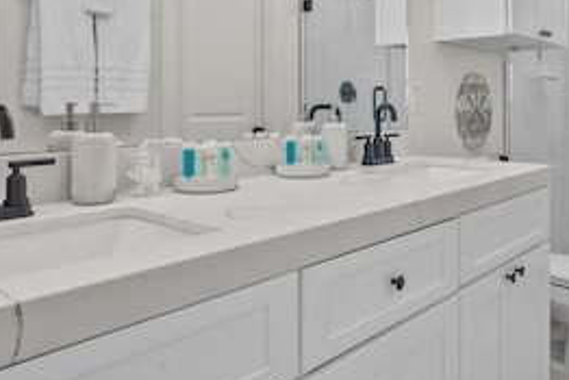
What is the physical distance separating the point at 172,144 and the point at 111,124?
148mm

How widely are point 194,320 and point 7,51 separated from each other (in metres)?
0.62

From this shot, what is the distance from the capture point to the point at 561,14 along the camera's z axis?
2277 mm

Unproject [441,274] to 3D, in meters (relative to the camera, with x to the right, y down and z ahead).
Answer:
(0.34, 0.17, 1.28)

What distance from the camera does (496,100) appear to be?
97.6 inches

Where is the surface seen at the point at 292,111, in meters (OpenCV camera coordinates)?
(0.03, -0.22, 1.59)

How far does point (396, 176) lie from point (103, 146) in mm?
824

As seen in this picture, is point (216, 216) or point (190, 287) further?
point (216, 216)

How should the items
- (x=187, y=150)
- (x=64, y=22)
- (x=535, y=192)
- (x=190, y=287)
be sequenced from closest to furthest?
(x=190, y=287), (x=64, y=22), (x=187, y=150), (x=535, y=192)

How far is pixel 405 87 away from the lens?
6.60ft

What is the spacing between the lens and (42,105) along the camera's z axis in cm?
113

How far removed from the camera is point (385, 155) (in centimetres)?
184

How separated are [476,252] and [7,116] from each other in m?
1.02

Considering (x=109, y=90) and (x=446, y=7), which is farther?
(x=446, y=7)

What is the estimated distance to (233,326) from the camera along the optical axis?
0.83 metres

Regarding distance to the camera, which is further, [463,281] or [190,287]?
[463,281]

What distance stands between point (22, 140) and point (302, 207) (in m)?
0.52

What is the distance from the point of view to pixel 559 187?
2989 millimetres

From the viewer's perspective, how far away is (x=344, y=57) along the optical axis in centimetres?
175

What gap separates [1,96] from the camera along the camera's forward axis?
1071 millimetres

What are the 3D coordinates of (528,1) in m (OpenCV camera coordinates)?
(0.90, -0.70, 2.04)

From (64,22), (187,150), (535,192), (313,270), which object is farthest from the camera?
(535,192)

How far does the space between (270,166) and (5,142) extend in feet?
2.16
